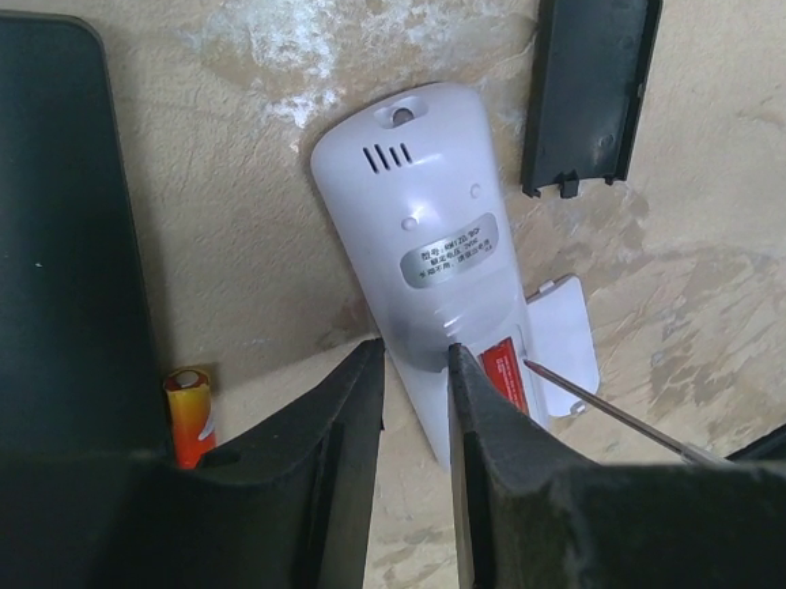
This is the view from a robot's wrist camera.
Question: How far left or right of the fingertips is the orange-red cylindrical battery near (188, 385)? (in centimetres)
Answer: 5.5 centimetres to the left.

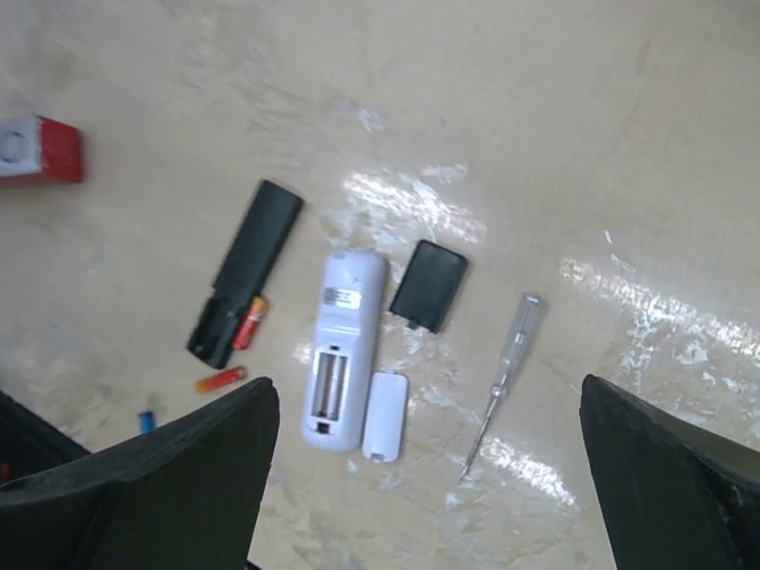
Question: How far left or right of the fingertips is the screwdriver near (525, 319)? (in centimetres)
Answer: 6.2 centimetres to the right.

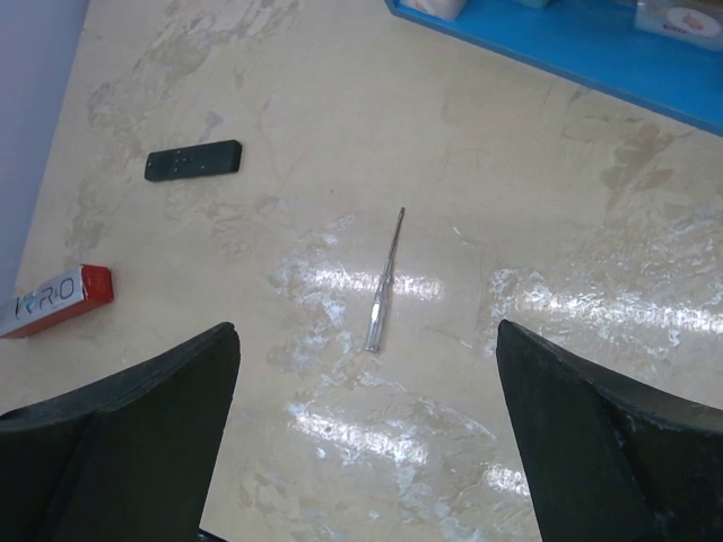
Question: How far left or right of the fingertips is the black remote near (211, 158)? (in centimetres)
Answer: 18.7 centimetres to the left.

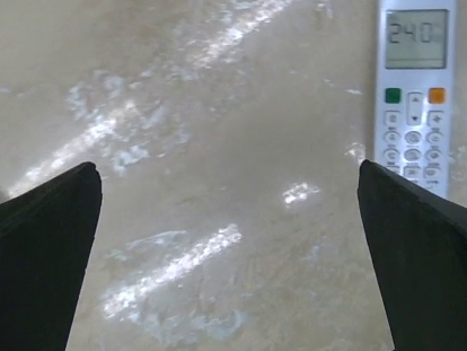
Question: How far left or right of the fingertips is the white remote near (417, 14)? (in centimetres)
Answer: 11.5 centimetres to the right.

